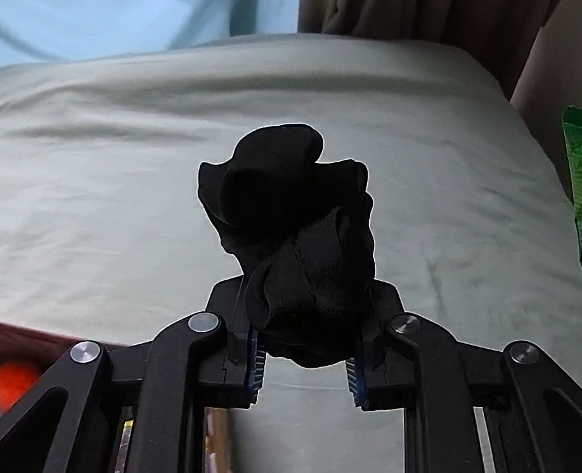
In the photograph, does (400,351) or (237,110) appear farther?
(237,110)

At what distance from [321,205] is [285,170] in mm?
14

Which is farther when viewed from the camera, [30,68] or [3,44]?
[3,44]

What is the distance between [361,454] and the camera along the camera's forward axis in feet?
1.06

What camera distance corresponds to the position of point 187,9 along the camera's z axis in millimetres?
751

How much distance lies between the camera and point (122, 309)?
384mm

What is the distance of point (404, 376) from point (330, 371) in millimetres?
312

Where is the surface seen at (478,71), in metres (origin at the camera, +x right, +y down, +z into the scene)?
(0.364, -0.303, 0.634)

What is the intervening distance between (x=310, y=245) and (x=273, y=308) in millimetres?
19

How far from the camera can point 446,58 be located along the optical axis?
24.58 inches

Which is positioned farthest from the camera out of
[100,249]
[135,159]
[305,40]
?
[305,40]

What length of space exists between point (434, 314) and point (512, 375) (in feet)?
1.19

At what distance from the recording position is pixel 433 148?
54.2cm

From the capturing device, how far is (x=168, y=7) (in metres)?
0.73

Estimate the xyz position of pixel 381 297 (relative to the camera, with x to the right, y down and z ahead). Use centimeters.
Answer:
(2.3, 1.6, 9.7)

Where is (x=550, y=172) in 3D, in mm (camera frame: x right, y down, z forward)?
(426, -85, 531)

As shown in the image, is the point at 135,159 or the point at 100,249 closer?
the point at 100,249

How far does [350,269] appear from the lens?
0.303ft

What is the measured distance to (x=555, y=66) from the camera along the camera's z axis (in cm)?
61.2

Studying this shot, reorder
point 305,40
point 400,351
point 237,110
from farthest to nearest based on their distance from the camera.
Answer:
point 305,40 > point 237,110 > point 400,351

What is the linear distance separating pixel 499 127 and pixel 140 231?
1.891 feet

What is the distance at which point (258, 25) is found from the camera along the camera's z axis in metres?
0.81

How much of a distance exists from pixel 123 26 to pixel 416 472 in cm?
95.2
